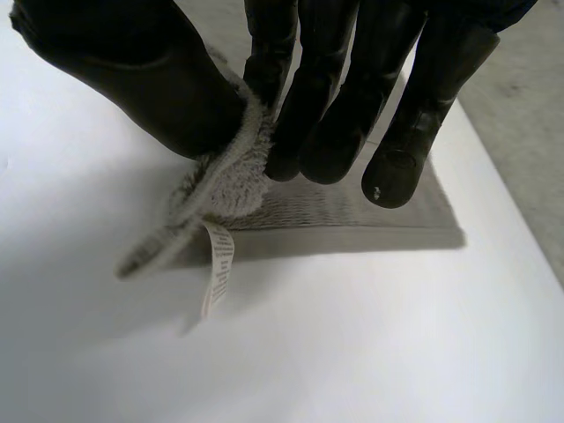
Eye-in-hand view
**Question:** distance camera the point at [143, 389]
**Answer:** Somewhere near 14.6cm.

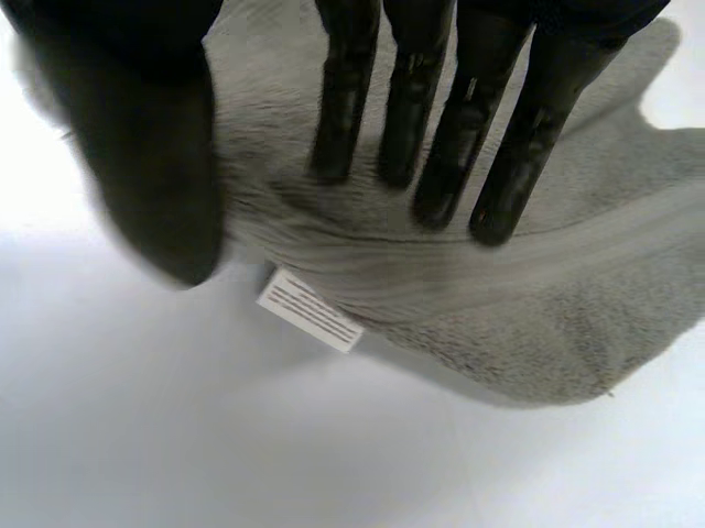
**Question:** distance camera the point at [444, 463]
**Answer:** Somewhere near 19.5cm.

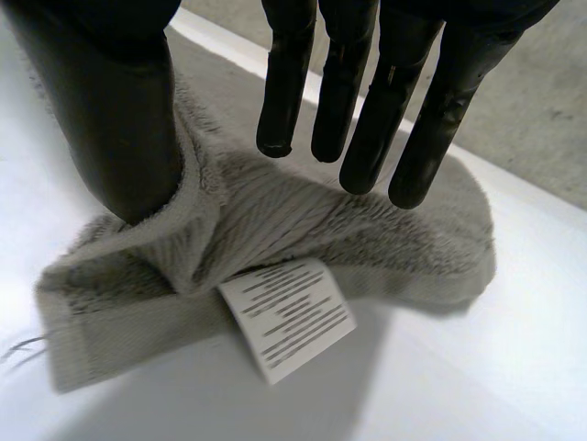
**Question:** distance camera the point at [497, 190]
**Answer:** Somewhere near 48.1cm.

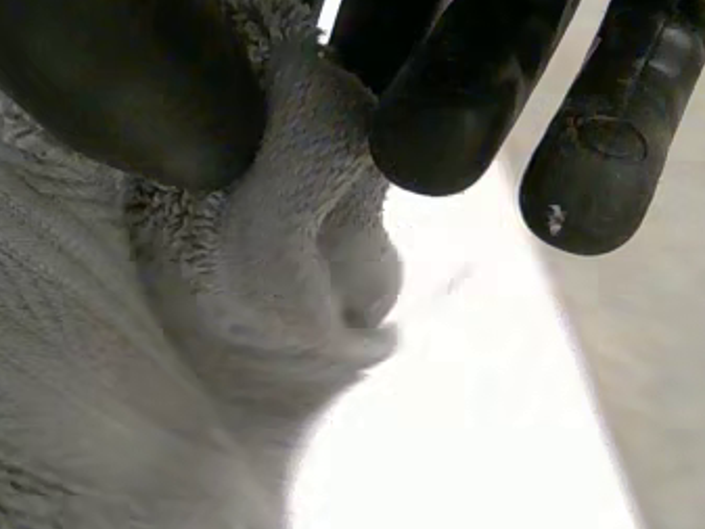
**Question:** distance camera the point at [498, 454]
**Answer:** Somewhere near 49.5cm.

